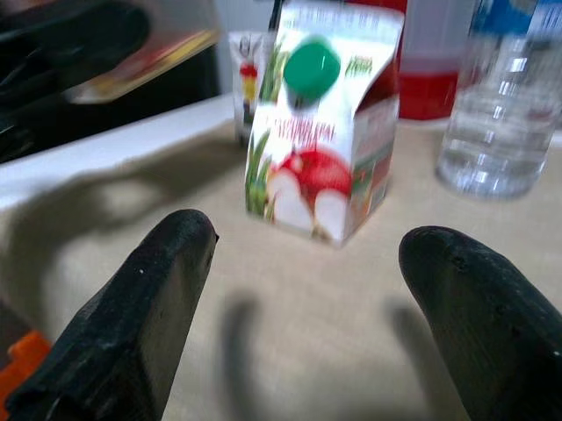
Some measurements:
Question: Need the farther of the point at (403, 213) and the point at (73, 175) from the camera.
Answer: the point at (73, 175)

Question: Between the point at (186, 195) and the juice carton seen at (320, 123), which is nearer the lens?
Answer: the juice carton seen at (320, 123)

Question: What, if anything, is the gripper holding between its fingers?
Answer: It is holding nothing.

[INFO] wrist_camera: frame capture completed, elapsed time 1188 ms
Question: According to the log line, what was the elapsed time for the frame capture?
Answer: 1188 ms

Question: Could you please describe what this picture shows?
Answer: The picture shows two dark gripper fingers in front of a beige surface on which a white carton with a green cap and red fruit artwork stands, with a clear plastic bottle and other items nearby.

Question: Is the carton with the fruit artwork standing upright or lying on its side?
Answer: It is standing upright.

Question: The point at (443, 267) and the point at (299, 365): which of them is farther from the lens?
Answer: the point at (299, 365)

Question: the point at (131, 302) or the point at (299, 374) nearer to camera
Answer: the point at (131, 302)

